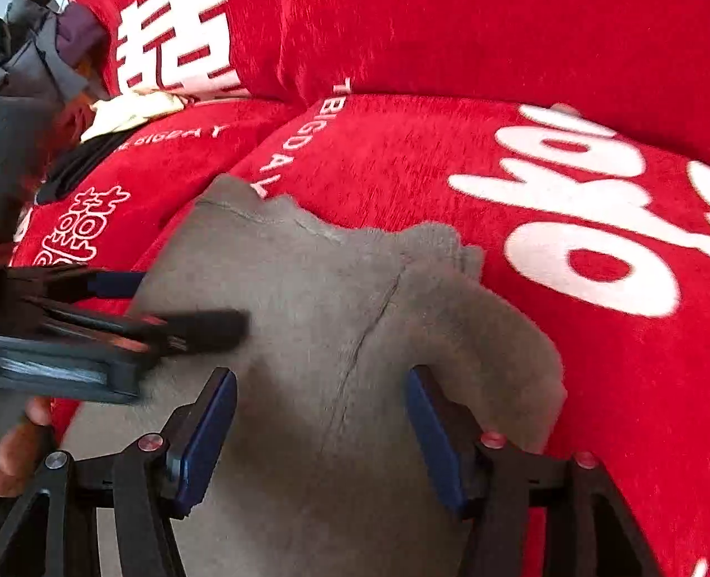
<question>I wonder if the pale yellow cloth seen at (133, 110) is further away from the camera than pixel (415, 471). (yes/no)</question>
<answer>Yes</answer>
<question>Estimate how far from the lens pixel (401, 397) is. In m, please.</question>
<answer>It's about 0.112 m away.</answer>
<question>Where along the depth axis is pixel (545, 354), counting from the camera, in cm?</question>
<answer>Depth: 11.0 cm.</answer>
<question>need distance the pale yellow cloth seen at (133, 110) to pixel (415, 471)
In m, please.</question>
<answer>Roughly 0.695 m.</answer>
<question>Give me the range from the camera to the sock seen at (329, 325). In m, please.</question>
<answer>Depth: 0.135 m.</answer>
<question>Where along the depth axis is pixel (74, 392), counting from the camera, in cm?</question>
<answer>I'd estimate 8.4 cm.</answer>
